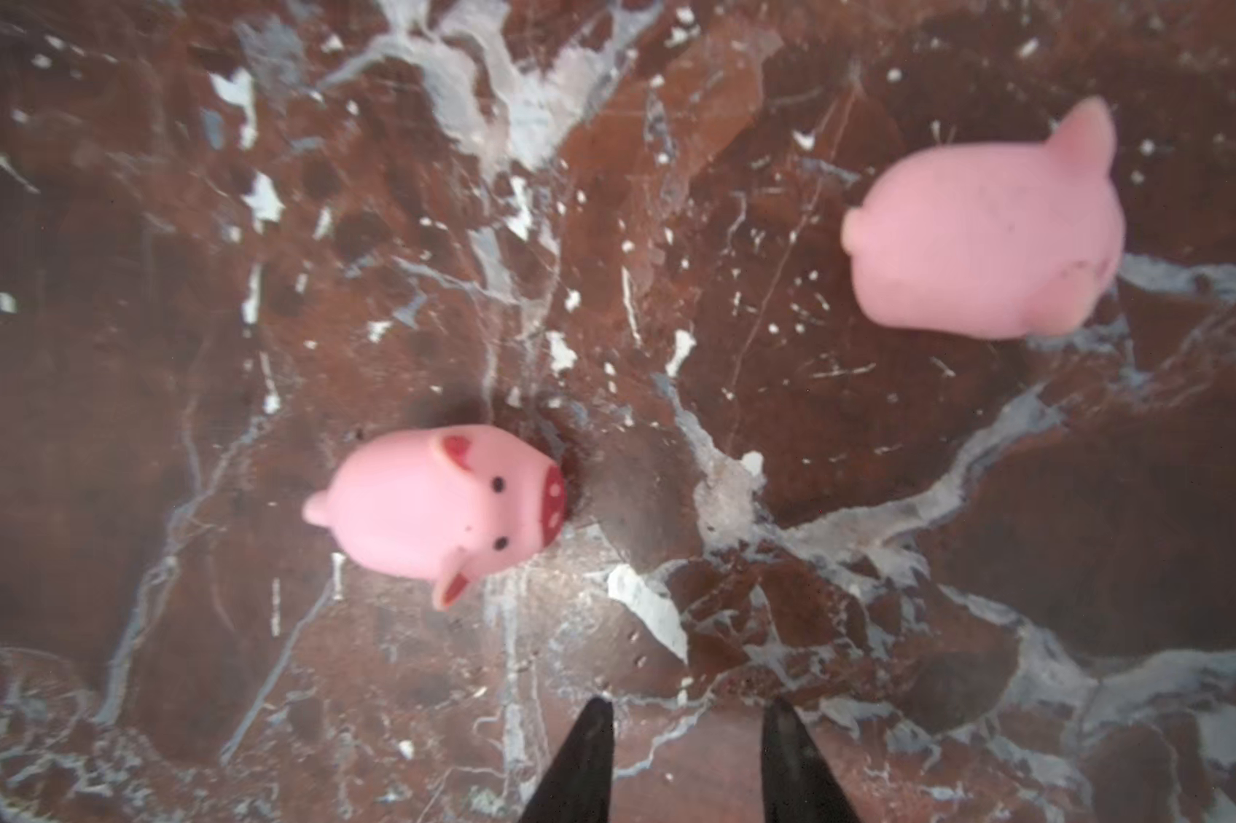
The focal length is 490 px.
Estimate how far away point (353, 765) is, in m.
0.14
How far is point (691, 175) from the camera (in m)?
0.11
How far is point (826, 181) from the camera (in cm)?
10.6
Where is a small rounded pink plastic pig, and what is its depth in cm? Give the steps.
Position in the image: (984, 234)
Opposite edges: (964, 145), (1024, 335)
Span in pixels = sqrt((1024 - 964)**2 + (335 - 145)**2) = 199 px
True span ~ 3.2 cm
Distance from the camera = focal length * true span / span in pixels = 490 * 3.2 / 199 = 7.9 cm
